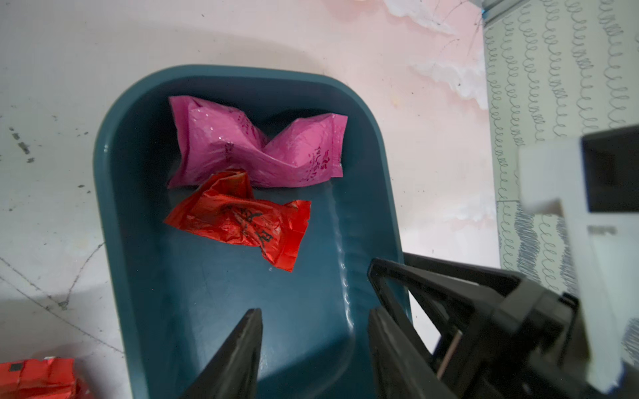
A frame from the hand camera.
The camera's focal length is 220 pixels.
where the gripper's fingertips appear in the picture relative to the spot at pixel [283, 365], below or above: above
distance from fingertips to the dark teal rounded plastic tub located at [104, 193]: 10 centimeters
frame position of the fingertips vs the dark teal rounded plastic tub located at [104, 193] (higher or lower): lower
